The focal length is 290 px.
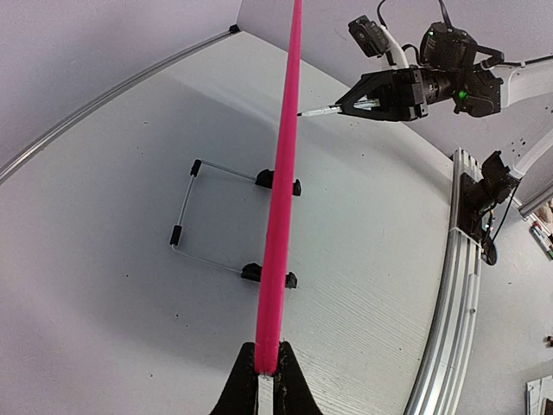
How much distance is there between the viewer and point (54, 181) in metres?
0.373

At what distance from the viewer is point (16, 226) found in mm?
317

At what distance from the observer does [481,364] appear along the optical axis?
1.239ft

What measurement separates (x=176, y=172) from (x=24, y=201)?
253 mm

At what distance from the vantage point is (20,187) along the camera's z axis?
1.141 ft

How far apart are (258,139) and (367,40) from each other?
0.870ft

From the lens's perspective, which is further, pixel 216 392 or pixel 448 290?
pixel 448 290

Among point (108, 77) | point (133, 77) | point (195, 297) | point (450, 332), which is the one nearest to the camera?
point (195, 297)

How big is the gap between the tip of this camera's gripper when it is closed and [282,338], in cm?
28.2

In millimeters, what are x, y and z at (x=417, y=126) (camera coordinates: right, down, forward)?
(411, -208, 725)

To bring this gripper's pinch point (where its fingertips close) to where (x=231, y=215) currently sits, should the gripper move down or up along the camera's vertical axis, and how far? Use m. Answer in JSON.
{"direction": "up", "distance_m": 0.032}

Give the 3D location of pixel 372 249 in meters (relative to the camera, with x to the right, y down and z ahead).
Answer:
(0.171, 0.078, 0.461)

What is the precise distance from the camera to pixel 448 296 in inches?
17.33

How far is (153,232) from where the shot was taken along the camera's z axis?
38.0cm

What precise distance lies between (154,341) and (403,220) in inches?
18.14

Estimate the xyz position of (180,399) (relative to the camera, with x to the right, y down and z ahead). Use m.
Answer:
(-0.102, 0.227, 0.276)

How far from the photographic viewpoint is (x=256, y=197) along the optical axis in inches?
17.91

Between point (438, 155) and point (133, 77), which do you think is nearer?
point (133, 77)

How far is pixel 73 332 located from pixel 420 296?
1.699 feet

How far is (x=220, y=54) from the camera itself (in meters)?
0.658

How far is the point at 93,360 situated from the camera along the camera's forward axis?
0.885 feet

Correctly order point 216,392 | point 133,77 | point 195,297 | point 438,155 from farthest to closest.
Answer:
point 438,155 → point 133,77 → point 195,297 → point 216,392

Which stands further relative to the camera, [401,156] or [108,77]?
[401,156]

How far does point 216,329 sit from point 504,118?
80.8 centimetres

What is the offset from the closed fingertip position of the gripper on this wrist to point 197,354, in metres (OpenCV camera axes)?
(-0.086, 0.129, 0.218)

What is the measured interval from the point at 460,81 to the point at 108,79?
0.628 meters

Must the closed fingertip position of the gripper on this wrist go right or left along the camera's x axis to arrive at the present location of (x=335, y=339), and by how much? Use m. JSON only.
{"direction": "right", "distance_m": 0.090}
